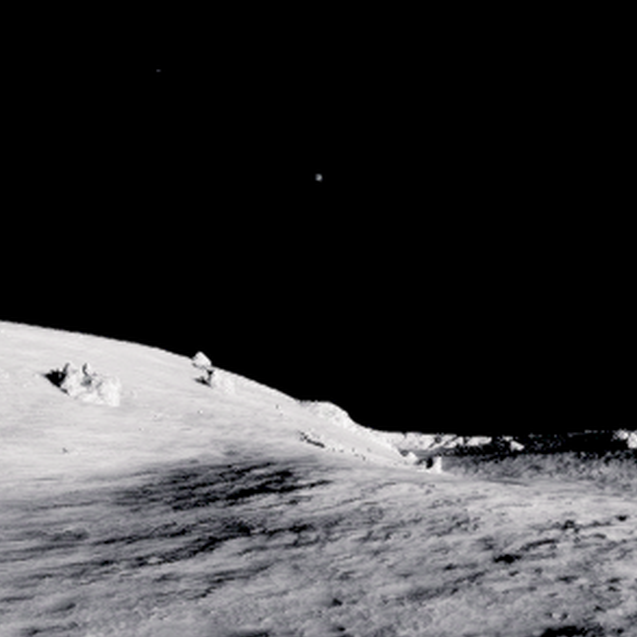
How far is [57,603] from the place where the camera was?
9.86m

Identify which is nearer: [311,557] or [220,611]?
[220,611]

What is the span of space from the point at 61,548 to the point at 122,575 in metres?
3.42

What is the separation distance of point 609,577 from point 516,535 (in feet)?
13.7

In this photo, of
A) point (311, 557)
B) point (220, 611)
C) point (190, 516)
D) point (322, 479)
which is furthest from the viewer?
point (322, 479)

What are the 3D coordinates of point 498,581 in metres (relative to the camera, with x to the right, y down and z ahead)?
(3.05, 4.63, 12.11)

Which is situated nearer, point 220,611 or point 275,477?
point 220,611

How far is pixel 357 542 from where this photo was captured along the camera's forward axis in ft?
51.9

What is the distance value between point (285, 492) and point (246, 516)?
5716 millimetres

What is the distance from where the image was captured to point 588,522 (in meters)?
19.4

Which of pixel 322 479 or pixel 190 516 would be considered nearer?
pixel 190 516

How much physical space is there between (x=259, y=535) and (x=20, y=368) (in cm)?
5268

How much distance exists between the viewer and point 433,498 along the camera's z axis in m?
23.5

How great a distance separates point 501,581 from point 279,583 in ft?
12.6

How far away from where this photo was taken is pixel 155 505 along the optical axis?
77.2ft

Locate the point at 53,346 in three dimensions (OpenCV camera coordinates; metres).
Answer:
(-30.27, 3.49, 75.62)

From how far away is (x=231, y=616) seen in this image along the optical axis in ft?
30.9

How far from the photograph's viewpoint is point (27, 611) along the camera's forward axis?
30.4 ft

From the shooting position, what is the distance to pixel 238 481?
1200 inches

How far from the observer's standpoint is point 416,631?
904 cm

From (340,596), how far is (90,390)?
51177 mm

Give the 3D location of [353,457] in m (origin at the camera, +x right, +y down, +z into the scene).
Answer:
(2.57, 11.76, 56.86)

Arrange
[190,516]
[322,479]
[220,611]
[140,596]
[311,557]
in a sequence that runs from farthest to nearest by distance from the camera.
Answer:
[322,479] > [190,516] > [311,557] > [140,596] > [220,611]
